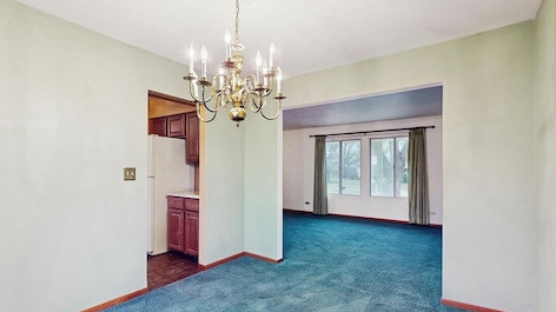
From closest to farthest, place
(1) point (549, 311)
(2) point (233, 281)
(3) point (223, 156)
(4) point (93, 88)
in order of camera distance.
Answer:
(1) point (549, 311), (4) point (93, 88), (2) point (233, 281), (3) point (223, 156)

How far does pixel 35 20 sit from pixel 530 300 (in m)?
4.52

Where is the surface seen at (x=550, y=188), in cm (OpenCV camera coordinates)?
(183, 23, 201)

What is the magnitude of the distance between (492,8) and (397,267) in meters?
2.90

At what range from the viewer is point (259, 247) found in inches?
152

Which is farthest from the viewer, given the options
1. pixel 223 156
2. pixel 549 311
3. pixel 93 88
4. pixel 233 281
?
pixel 223 156

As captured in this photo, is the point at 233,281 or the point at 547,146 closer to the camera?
the point at 547,146

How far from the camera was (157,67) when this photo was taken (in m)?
2.97

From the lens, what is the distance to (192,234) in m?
3.79

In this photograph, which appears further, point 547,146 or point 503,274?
point 503,274

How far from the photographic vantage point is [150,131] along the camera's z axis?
15.8 ft

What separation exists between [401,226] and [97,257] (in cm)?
582

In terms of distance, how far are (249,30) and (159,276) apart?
2.87 m

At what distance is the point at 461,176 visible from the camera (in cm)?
269

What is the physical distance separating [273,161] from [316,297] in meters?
1.75

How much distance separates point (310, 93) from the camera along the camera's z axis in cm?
363

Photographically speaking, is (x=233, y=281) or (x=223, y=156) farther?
(x=223, y=156)

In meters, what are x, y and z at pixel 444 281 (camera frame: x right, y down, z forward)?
(1.56, 1.20, 2.70)

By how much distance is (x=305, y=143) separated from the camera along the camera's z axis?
819 centimetres

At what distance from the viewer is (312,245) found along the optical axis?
15.2 feet

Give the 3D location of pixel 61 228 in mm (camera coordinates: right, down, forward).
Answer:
(-1785, 603, 2150)

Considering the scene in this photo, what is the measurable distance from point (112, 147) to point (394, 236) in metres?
4.96

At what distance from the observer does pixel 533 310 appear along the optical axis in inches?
93.2
